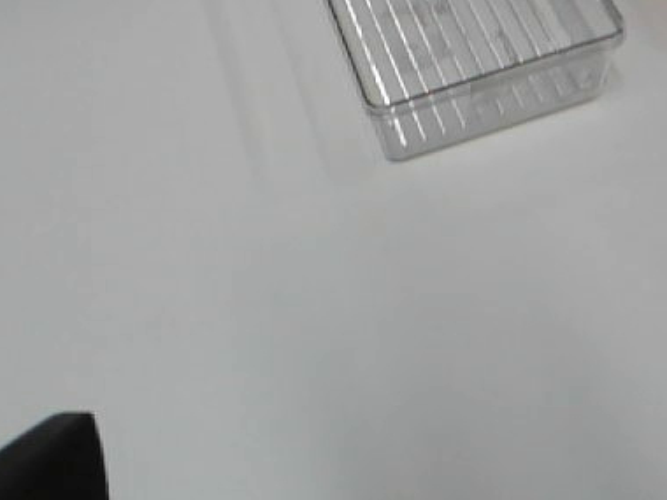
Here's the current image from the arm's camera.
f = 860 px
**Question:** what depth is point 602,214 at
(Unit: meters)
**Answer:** 0.413 m

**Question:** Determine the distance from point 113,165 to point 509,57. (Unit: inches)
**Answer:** 8.7 in

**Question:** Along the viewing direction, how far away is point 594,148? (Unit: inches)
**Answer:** 17.1 in

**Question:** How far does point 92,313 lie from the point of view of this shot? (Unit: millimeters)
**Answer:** 429 mm

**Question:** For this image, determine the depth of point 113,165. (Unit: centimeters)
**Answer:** 47.3 cm

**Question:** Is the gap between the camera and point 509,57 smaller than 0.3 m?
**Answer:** Nope

